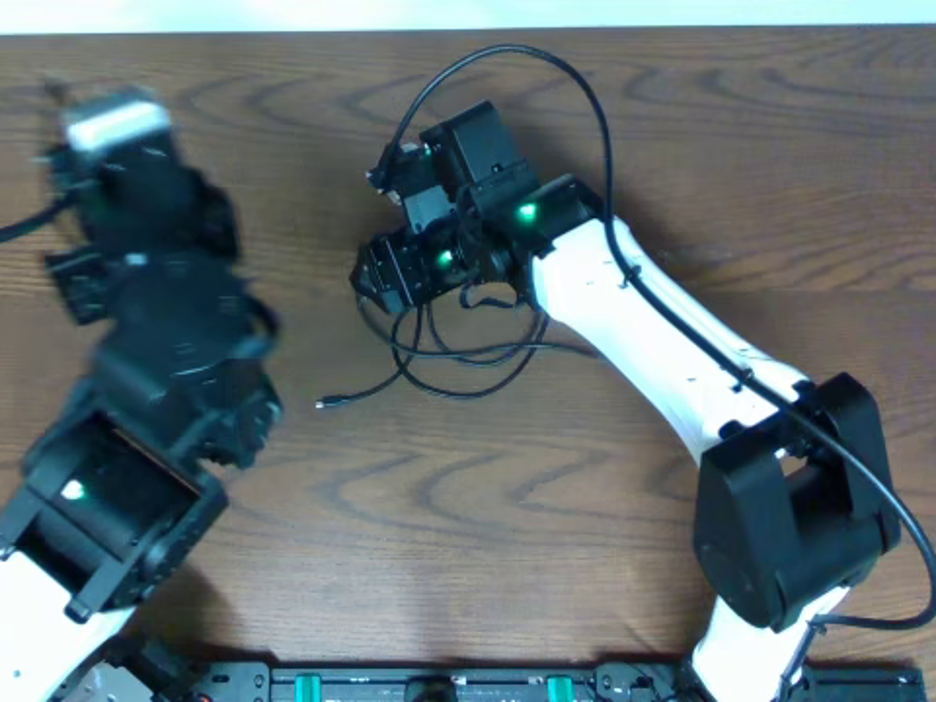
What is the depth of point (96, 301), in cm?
48.1
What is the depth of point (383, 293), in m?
0.760
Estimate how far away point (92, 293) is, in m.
0.473
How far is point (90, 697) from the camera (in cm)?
64.1
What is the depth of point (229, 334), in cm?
35.7
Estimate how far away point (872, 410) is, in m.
0.452
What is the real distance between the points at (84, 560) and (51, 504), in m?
0.030
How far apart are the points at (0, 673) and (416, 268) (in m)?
0.462
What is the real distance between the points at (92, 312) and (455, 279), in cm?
33.7
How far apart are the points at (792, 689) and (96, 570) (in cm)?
53.0
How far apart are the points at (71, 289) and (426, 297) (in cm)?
35.5
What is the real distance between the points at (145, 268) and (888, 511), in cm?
40.5
